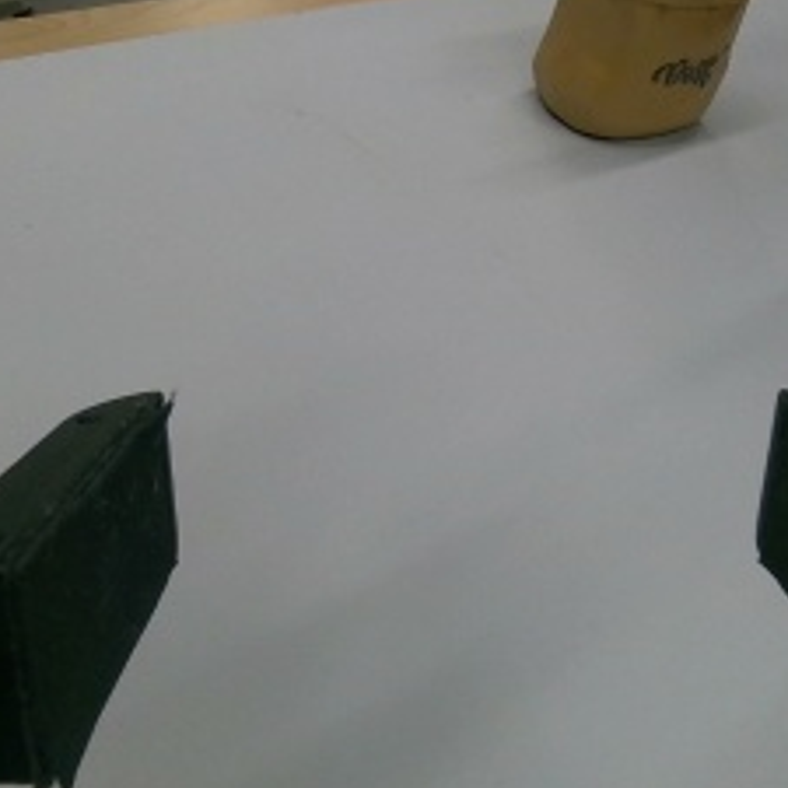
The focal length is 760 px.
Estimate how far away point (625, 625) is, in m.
0.183
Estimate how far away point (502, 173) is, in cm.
31.7
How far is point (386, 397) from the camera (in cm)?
22.7
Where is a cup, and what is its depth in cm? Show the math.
Pixel: (639, 54)
Endpoints: (537, 54), (730, 54)
Span in the image = 730 - 537 = 193 px
Physical span ≈ 8.2 cm
Distance from the camera = focal length × physical span / span in the image = 760 × 8.2 / 193 = 32.3 cm
